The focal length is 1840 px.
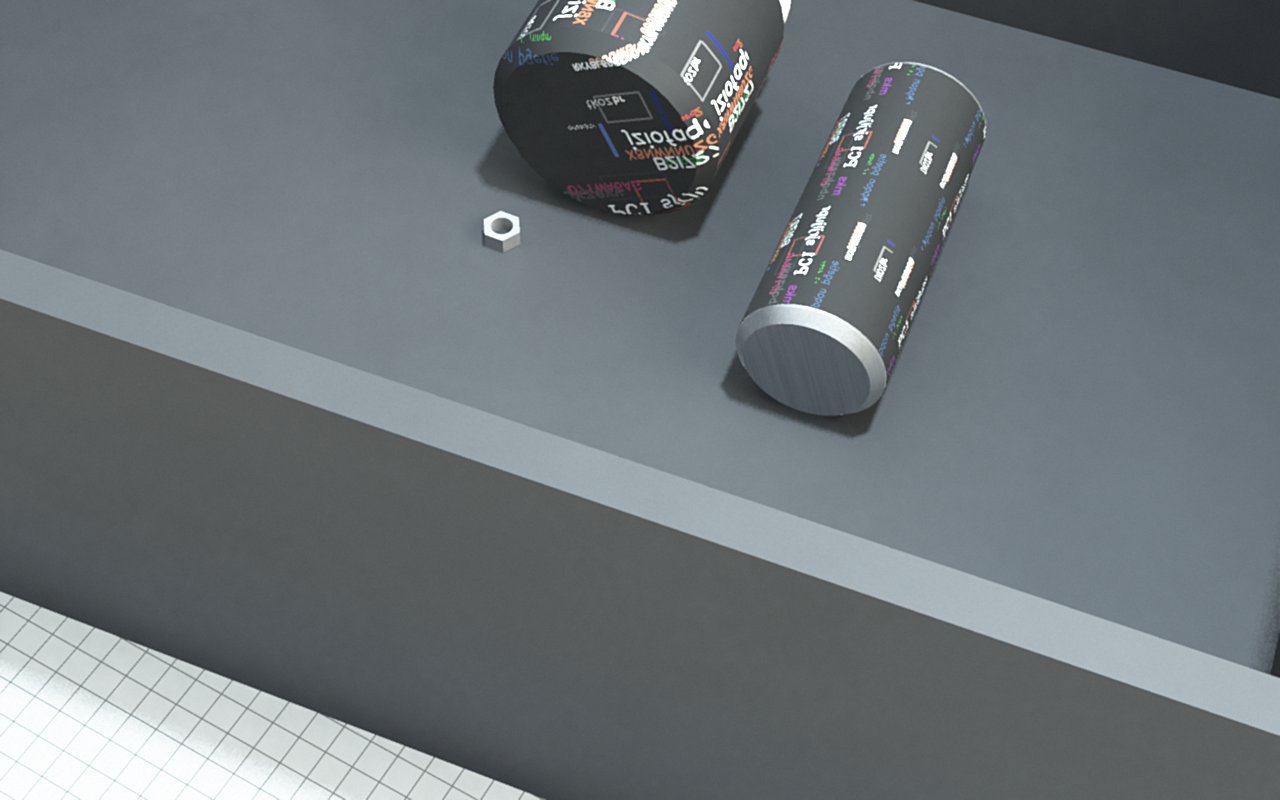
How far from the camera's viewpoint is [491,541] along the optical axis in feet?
1.464

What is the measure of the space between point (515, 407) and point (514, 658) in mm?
163

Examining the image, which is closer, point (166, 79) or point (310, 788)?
point (310, 788)

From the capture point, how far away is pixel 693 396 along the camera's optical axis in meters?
0.642

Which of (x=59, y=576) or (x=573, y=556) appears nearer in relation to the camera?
(x=573, y=556)

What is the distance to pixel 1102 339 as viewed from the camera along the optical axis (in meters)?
0.660

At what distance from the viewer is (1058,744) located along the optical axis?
0.417m

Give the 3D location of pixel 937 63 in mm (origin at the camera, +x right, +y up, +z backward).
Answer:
(121, 136, -746)

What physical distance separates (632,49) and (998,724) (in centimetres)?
29.4

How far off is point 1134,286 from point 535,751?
0.294 m

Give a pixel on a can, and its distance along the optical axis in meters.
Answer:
(862, 241), 0.616 meters

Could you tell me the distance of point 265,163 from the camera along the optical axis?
70.7 cm

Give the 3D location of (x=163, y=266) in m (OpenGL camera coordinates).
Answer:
(-0.175, 0.049, -0.675)

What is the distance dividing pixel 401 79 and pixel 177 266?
0.125 meters

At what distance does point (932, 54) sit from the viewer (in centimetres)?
75.0

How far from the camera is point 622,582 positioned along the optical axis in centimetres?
43.7

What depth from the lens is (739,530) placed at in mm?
410

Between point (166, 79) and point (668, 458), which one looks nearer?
point (668, 458)
